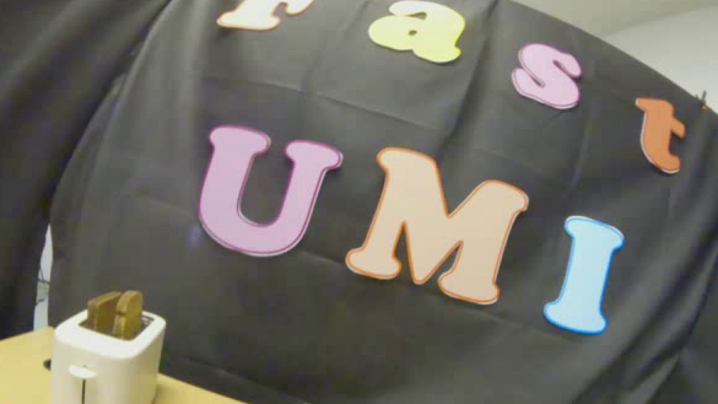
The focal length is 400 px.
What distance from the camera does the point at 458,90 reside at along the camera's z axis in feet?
3.051

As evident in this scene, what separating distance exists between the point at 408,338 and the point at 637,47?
1819 mm

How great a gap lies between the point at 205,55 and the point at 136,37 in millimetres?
264

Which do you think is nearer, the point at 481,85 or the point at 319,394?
the point at 319,394

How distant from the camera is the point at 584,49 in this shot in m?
0.987

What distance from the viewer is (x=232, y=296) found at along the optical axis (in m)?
0.828

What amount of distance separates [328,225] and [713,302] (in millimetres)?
1070

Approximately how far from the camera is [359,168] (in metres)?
0.887

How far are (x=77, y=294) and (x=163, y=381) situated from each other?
40.7cm

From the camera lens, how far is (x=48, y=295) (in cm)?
84.4

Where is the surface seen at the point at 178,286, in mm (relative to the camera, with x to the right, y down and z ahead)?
(-412, 199, 832)

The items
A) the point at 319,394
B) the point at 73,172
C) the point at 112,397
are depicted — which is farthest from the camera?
the point at 73,172

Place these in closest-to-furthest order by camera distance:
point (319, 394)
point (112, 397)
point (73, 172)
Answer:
point (112, 397), point (319, 394), point (73, 172)

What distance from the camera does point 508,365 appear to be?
785 millimetres

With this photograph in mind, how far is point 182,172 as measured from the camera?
87.8cm

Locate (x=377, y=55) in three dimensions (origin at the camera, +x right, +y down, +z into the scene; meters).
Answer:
(0.041, -0.427, 0.950)

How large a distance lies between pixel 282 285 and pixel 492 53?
85.1 centimetres

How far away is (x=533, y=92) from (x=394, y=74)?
358 millimetres

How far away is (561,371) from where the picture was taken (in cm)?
76.6

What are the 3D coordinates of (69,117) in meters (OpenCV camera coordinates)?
(-0.745, -0.320, 0.840)

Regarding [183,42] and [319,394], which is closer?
[319,394]

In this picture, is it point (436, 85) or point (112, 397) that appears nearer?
point (112, 397)

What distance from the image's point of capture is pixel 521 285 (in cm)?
83.6
